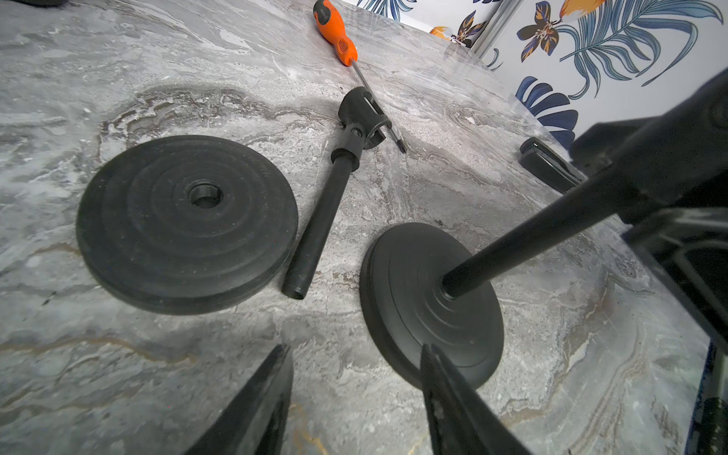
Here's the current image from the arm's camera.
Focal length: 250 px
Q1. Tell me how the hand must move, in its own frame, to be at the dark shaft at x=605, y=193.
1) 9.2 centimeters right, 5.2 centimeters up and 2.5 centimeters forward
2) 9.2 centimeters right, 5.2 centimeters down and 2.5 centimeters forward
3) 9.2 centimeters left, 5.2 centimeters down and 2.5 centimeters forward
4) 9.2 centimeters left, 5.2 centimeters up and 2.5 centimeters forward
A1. 1

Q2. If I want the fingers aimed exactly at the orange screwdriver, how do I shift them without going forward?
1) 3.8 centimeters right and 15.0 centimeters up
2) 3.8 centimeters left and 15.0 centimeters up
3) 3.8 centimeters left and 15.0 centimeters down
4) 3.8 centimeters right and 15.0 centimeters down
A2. 2

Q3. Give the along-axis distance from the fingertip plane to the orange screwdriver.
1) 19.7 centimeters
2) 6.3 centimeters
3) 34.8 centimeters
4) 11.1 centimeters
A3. 3

